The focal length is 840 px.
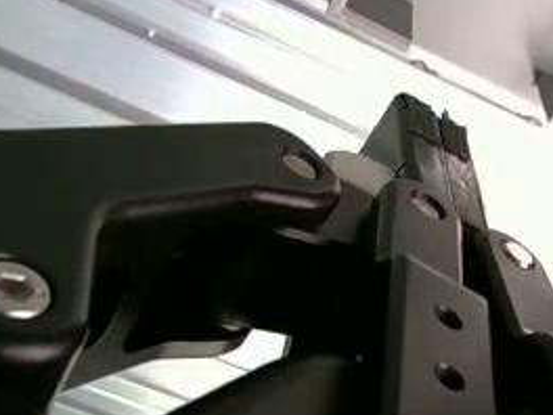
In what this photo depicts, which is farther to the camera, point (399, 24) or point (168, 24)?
point (168, 24)

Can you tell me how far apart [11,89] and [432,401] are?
0.339 m

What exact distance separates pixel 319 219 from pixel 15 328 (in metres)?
0.054

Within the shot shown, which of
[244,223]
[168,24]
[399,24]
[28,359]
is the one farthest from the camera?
[168,24]

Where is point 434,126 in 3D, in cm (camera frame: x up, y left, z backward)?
(1.6, -3.2, -16.9)

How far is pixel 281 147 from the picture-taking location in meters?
0.123

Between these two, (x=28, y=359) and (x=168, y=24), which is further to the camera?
(x=168, y=24)

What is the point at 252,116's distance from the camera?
380 millimetres

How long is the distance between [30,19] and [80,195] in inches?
11.69

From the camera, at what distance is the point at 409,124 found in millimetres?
165

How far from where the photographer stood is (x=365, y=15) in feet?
1.014

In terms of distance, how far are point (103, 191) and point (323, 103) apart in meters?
0.283

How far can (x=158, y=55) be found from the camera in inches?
14.57

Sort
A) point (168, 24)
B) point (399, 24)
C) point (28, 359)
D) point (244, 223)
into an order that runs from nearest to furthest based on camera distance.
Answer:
point (28, 359) → point (244, 223) → point (399, 24) → point (168, 24)

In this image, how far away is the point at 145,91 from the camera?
38.0cm

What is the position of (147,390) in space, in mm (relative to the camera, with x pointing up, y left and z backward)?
(-105, 73, -475)

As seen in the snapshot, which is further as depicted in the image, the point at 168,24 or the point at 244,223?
the point at 168,24

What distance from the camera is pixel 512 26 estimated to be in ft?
1.105

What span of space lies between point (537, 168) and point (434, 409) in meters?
0.314

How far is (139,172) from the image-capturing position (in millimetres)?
102

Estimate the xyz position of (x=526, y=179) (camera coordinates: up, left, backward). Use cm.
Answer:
(1.3, -11.6, -38.0)

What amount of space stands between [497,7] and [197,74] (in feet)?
0.423

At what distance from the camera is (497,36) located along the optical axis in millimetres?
341
